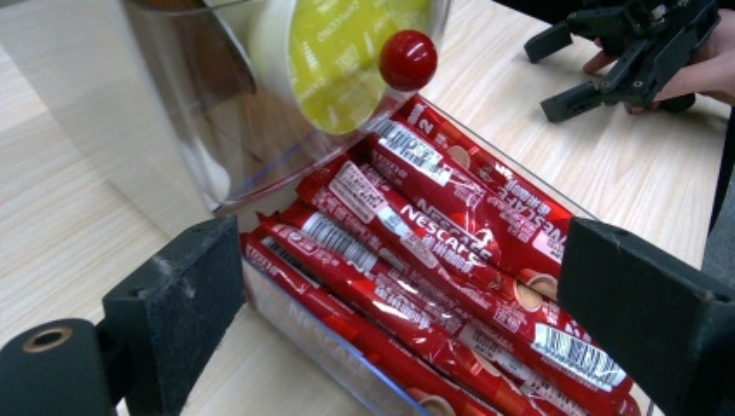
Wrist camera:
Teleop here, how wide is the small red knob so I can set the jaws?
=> 1.7 cm
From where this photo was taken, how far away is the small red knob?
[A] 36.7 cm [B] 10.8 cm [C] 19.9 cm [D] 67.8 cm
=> [B] 10.8 cm
